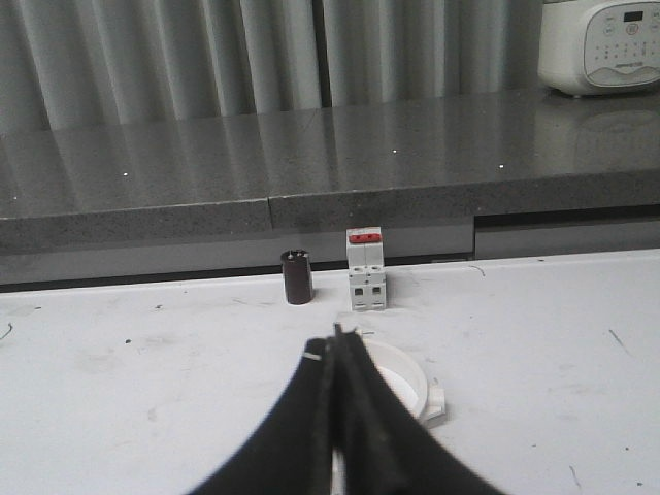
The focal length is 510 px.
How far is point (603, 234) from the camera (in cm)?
56.7
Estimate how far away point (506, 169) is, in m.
0.573
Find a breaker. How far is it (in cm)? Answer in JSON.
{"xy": [366, 268], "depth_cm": 50.0}
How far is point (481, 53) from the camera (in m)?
1.130
